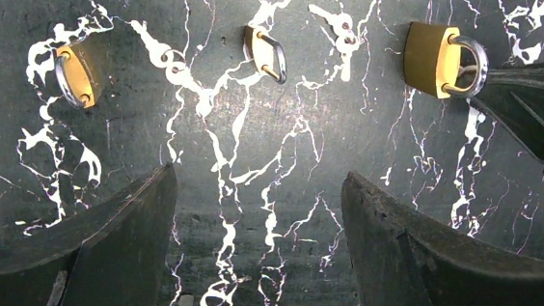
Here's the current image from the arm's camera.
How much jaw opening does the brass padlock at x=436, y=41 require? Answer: 5.7 centimeters wide.
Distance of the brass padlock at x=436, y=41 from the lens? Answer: 28.0 centimeters or so.
